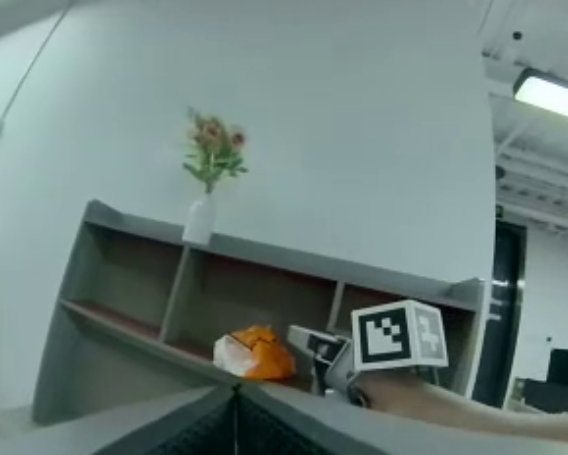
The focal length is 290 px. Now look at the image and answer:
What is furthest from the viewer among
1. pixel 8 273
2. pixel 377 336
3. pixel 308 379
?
pixel 8 273

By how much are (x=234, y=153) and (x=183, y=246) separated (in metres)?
0.231

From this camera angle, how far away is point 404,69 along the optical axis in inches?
31.35

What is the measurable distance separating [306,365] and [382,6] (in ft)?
3.663

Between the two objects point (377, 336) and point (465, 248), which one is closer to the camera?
point (377, 336)

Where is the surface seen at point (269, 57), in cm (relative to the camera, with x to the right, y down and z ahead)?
(-3.4, -53.6, 86.5)

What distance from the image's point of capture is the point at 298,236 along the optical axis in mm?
700

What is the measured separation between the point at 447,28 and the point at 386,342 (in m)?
1.035

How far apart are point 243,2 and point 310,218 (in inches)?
35.16

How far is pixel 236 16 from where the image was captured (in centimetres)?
94.8

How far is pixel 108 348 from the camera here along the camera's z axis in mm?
662

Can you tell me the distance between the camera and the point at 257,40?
894mm

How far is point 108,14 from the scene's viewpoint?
3.626 feet

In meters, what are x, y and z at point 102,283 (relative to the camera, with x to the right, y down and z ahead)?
(-0.496, 0.156, 0.712)

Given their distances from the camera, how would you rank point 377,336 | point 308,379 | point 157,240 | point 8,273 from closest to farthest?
1. point 377,336
2. point 308,379
3. point 157,240
4. point 8,273

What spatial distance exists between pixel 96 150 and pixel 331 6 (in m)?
0.952

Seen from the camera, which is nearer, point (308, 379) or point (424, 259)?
point (308, 379)

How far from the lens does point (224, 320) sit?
0.664 metres

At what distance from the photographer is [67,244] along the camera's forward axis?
783mm

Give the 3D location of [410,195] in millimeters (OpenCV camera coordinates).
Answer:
(304, -77, 696)

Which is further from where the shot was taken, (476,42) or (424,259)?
(476,42)

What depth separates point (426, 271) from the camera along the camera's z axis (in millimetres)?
645

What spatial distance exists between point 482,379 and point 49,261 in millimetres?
3867
